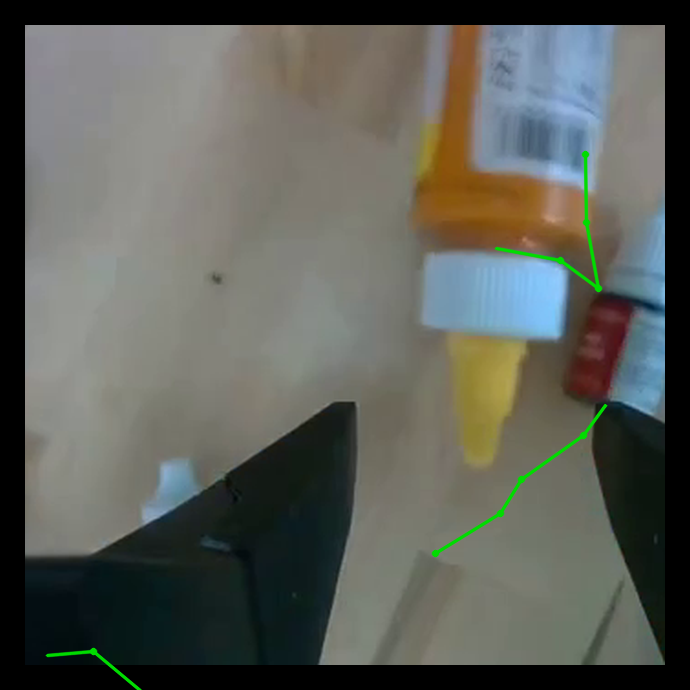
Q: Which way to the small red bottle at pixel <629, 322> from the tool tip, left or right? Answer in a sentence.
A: Compared with the jaws, the small red bottle at pixel <629, 322> is off to the right.
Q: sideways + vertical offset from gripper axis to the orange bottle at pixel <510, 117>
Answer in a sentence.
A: The lateral and vertical move bringing the gripper in line with the orange bottle at pixel <510, 117> is 3 millimeters to the right and 55 millimeters up.
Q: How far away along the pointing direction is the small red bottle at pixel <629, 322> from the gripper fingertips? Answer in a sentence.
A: Counting only the direction the gripper points, the small red bottle at pixel <629, 322> is ahead of the jaw tips by 16 millimeters.
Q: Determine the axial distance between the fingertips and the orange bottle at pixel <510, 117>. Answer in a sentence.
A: Depth-wise, along the approach, the orange bottle at pixel <510, 117> lies in front of the fingers by 14 millimeters.
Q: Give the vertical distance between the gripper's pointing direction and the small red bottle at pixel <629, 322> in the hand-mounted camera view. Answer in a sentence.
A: Viewed through the wrist-mounted camera, the small red bottle at pixel <629, 322> is displaced vertically from the gripper's boresight by 16 millimeters up.
